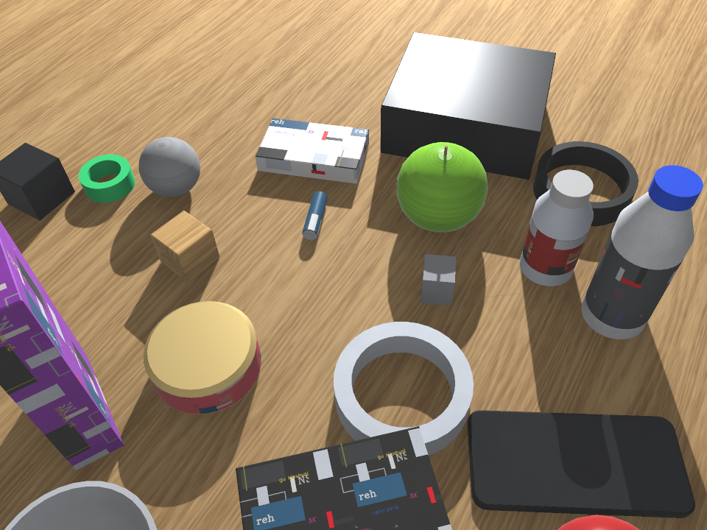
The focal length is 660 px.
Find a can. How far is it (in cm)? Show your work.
Location: (202, 357)
Edge pixels: (152, 383), (254, 332)
Size in pixels = √((254 − 152)² + (383 − 332)²) = 114 px
Physical size ≈ 8.2 cm
Distance from the camera = focal length × physical size / size in pixels = 660 × 8.2 / 114 = 47.5 cm
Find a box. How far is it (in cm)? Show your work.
Location: (313, 150)
Edge pixels: (261, 143), (365, 156)
Size in pixels = √((365 − 261)² + (156 − 143)²) = 105 px
Physical size ≈ 10.6 cm
Distance from the camera = focal length × physical size / size in pixels = 660 × 10.6 / 105 = 66.6 cm
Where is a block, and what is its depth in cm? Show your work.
Location: (438, 280)
Edge pixels: (436, 303), (440, 255)
Size in pixels = √((440 − 436)² + (303 − 255)²) = 48 px
Physical size ≈ 4.0 cm
Distance from the camera = focal length × physical size / size in pixels = 660 × 4.0 / 48 = 55.0 cm
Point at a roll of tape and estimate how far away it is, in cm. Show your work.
Location: (104, 169)
Edge pixels: (83, 187), (130, 169)
Size in pixels = √((130 − 83)² + (187 − 169)²) = 50 px
Physical size ≈ 4.6 cm
Distance from the camera = focal length × physical size / size in pixels = 660 × 4.6 / 50 = 60.7 cm
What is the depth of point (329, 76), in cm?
76.2
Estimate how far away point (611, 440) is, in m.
0.465
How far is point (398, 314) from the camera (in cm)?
54.8
